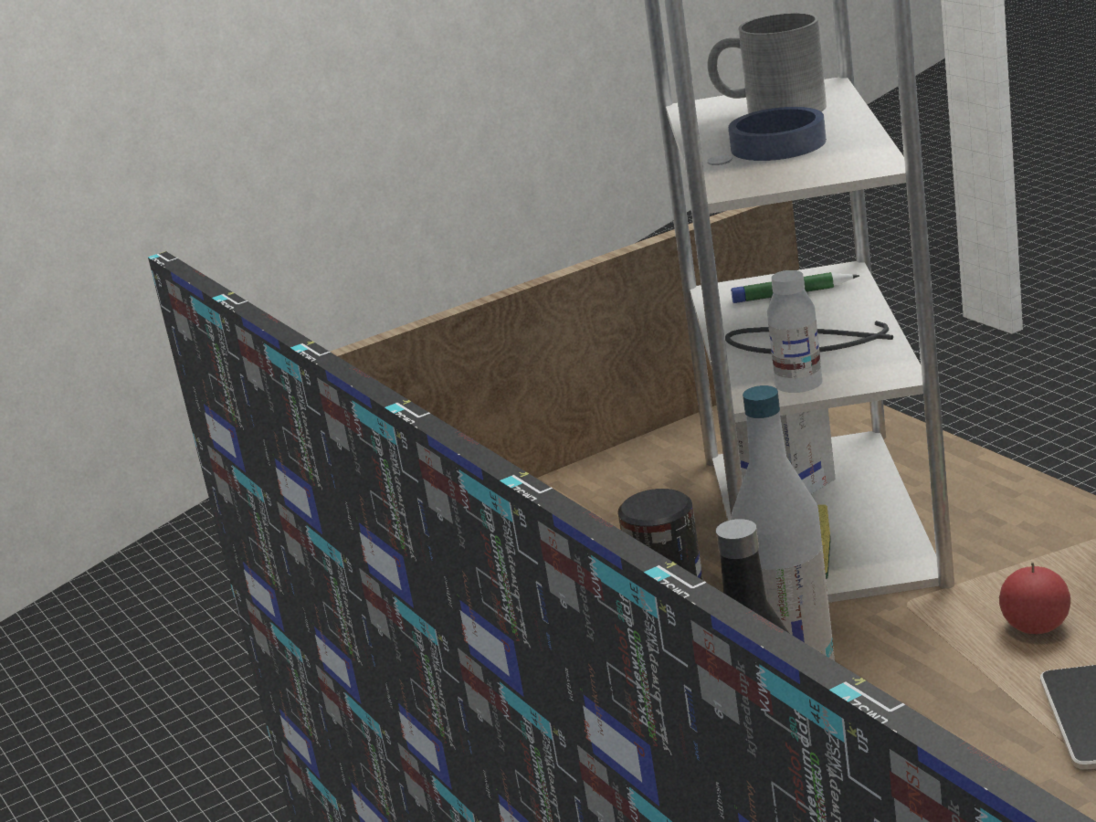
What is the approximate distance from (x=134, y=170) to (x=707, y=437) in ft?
6.549

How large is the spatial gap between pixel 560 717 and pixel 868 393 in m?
0.549

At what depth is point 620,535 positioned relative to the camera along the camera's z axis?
124.3cm

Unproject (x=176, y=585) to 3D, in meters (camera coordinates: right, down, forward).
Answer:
(-0.728, 0.343, 3.760)

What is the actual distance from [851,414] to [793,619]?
0.630 metres

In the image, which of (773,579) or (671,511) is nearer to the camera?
(773,579)

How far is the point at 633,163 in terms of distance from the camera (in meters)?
5.111

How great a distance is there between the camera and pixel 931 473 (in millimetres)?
1828

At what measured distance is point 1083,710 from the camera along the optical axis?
1644 millimetres

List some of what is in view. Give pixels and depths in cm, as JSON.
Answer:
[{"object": "bottle", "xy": [793, 334], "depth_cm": 179.5}, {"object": "marker", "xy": [809, 281], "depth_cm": 203.9}]

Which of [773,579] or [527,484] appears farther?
[773,579]

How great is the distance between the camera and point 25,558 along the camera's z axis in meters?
3.760

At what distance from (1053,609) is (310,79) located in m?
2.759

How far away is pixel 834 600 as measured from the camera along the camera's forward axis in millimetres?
1884

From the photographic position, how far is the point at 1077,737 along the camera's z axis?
5.282 feet

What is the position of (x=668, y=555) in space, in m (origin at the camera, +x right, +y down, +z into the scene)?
(0.117, 0.141, 1.875)

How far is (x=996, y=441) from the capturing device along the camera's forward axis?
378.2cm

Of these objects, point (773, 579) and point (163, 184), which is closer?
point (773, 579)
